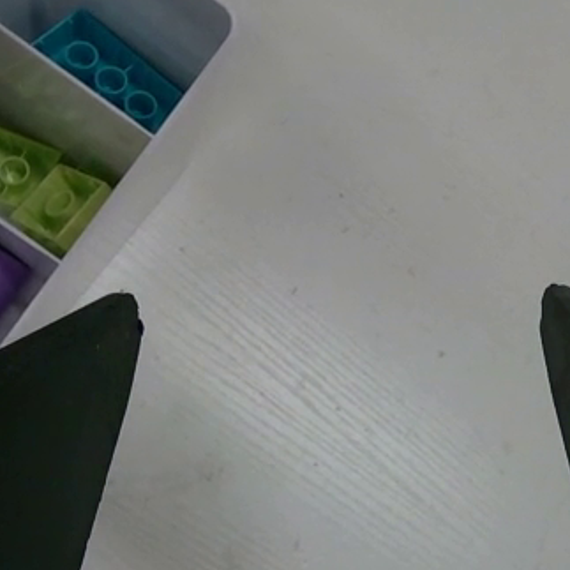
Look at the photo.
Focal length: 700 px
Which vertical edge of the frame is not the closest one to the green brick at (67, 200), left or right? -> right
Suppose the image is mirrored so that its top and bottom trade places. Is the green brick at (67, 200) then on the left or right side? -> left
